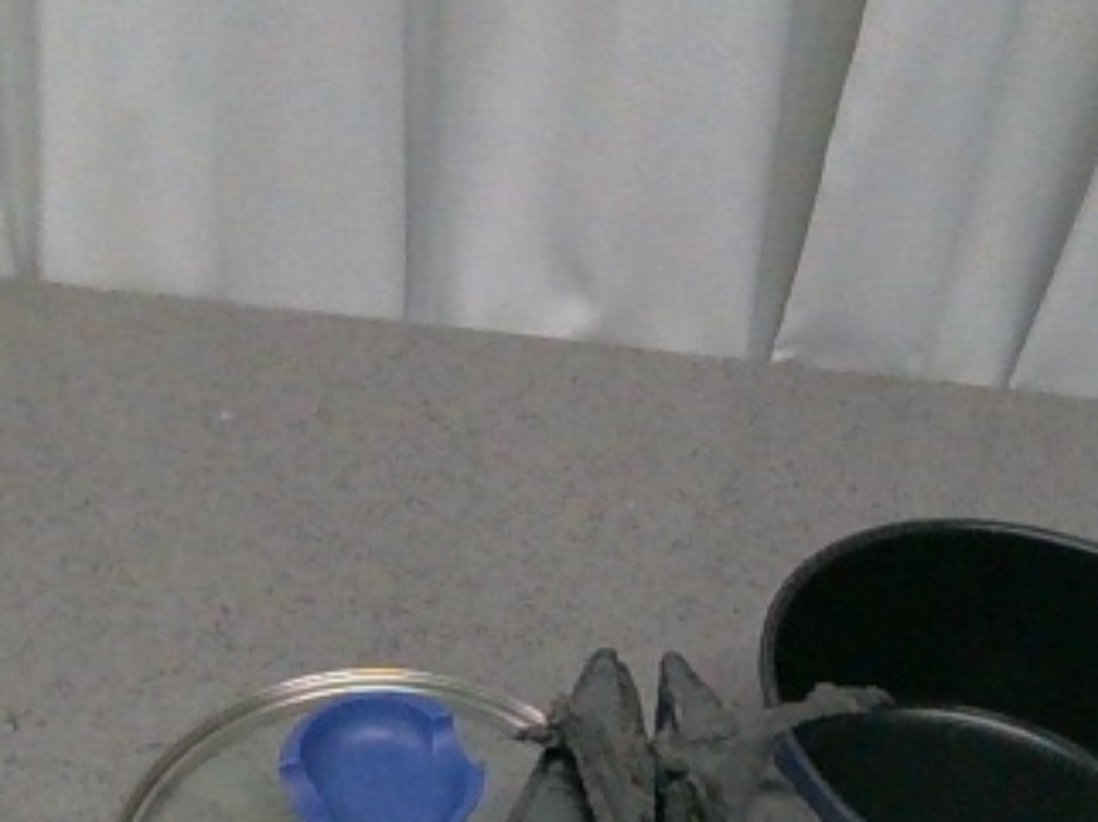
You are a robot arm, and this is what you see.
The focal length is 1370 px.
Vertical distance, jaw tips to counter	28.0 cm
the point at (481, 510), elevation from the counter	0.0 cm
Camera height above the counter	35.1 cm
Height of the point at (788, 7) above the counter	18.8 cm
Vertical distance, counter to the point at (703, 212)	8.5 cm
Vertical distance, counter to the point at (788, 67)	15.8 cm
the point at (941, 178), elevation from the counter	11.5 cm
